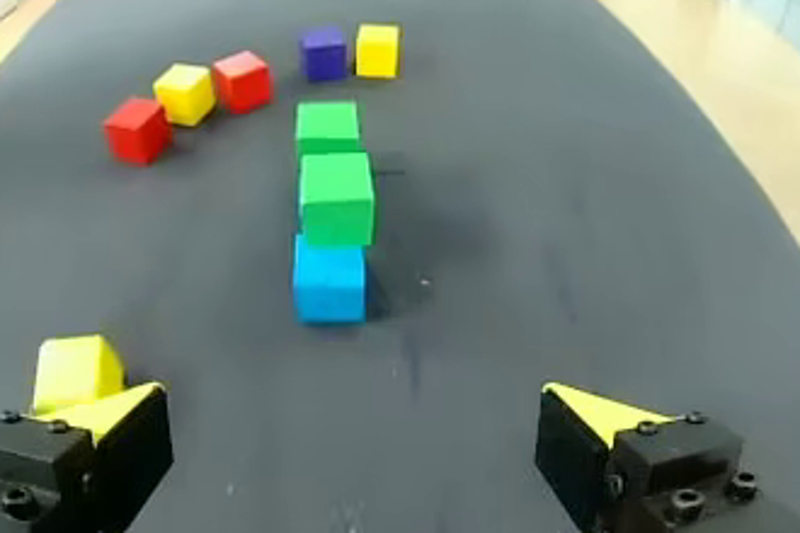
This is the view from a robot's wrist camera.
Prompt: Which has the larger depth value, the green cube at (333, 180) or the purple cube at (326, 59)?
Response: the purple cube

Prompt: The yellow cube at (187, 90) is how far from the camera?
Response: about 12.6 in

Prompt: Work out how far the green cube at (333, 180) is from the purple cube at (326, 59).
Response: about 7.4 in

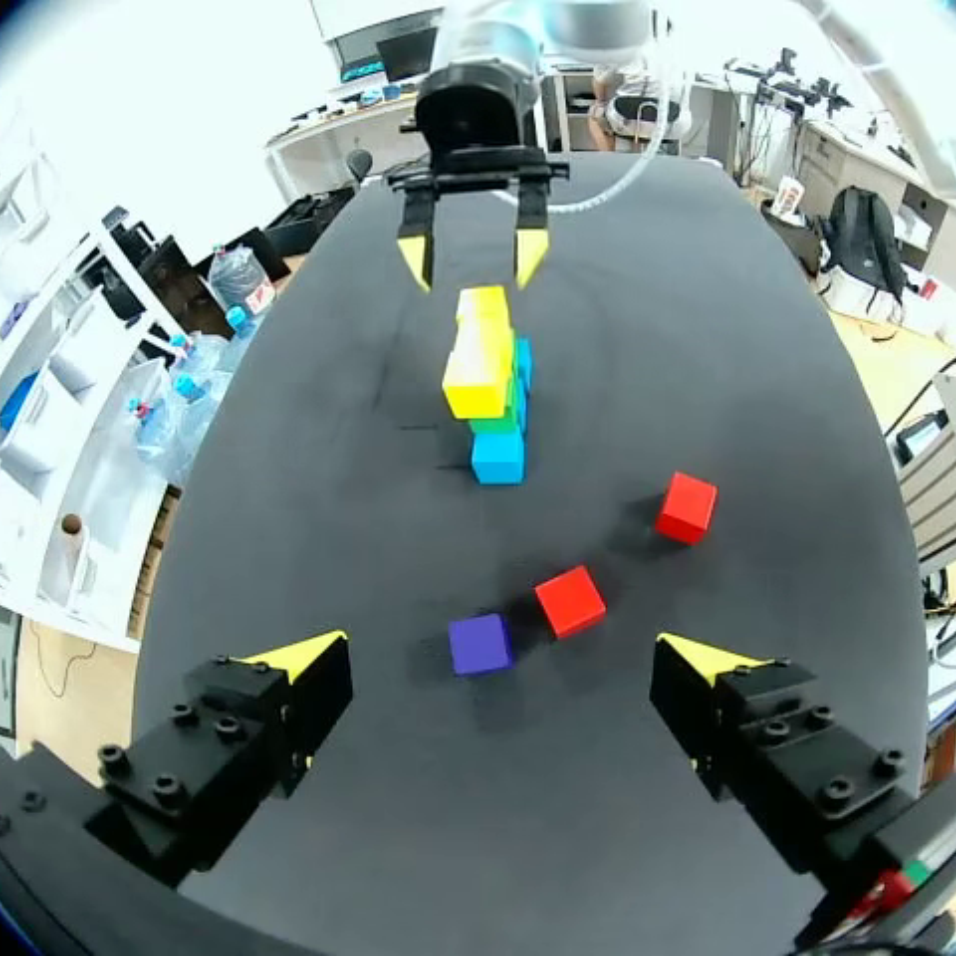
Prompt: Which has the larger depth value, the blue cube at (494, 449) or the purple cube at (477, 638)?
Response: the blue cube

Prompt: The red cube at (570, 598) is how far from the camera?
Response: about 8.8 in

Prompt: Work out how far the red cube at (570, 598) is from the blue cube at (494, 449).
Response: about 4.2 in

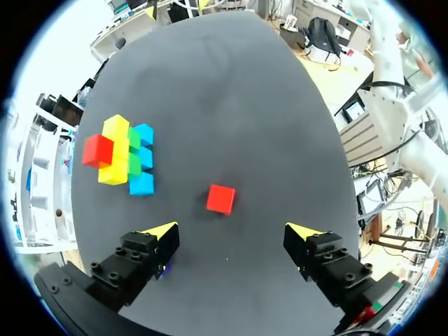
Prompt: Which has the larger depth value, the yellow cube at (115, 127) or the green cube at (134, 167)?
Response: the green cube

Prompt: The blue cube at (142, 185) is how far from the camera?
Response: about 7.4 in

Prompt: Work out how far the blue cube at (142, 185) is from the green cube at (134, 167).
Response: about 1.1 in

